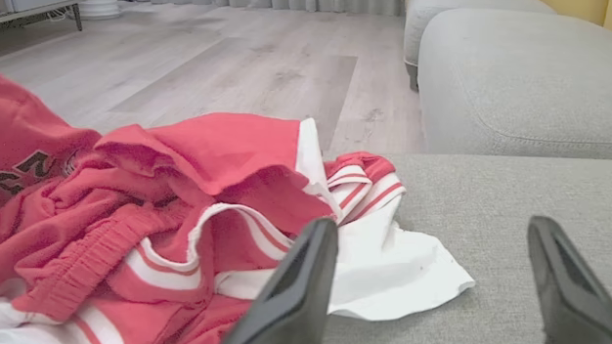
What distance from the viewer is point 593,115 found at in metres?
0.600

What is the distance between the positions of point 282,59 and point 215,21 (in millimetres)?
1063

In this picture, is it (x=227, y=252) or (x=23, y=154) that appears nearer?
(x=227, y=252)

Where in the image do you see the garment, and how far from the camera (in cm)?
[129,255], 25.4 cm

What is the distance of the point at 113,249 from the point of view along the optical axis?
0.255 metres

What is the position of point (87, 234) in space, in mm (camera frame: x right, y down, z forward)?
(-104, 31, 264)

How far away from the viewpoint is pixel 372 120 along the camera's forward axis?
1.620 meters

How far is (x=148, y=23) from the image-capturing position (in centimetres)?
320.7

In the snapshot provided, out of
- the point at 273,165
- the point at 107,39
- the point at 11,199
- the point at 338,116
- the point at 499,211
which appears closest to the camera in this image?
the point at 273,165

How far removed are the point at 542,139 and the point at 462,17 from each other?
873 mm

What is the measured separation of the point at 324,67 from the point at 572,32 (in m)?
1.275

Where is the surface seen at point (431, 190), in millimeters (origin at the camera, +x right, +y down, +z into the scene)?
(99, 14, 373)

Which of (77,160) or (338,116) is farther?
(338,116)

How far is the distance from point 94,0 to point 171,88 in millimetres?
1611

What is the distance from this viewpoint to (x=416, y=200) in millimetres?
358

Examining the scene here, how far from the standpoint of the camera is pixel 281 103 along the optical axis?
1.791 meters

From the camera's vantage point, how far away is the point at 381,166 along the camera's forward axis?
32.9cm

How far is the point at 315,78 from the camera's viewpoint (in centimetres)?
207.0
